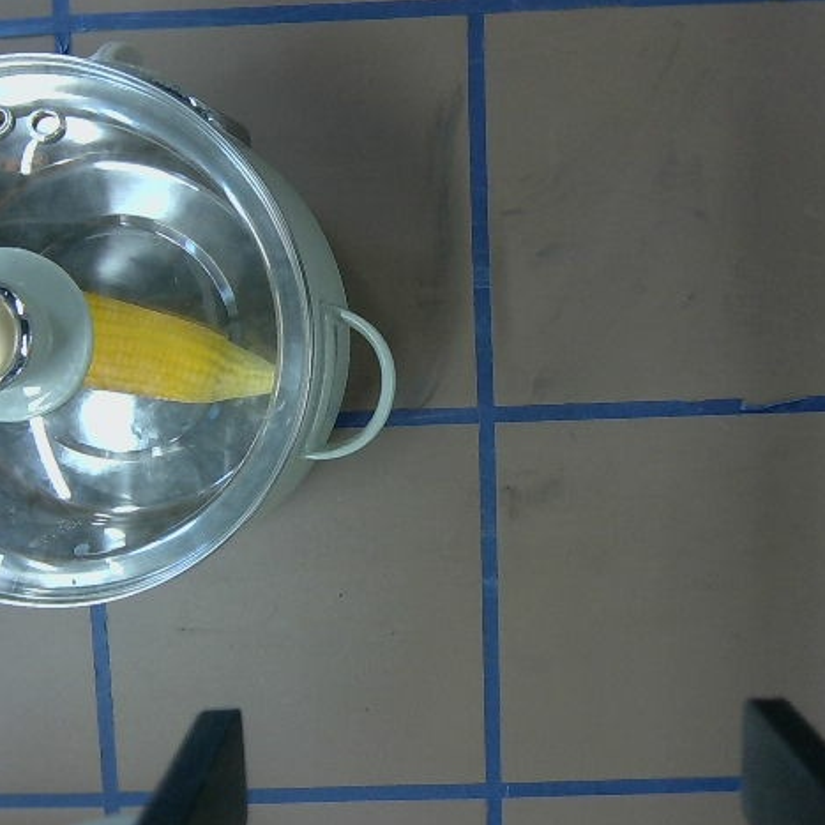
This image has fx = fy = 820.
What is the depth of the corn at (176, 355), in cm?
39.5
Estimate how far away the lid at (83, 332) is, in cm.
35.5
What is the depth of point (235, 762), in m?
0.139
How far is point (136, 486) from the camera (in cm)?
39.1
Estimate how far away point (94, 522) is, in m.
0.386
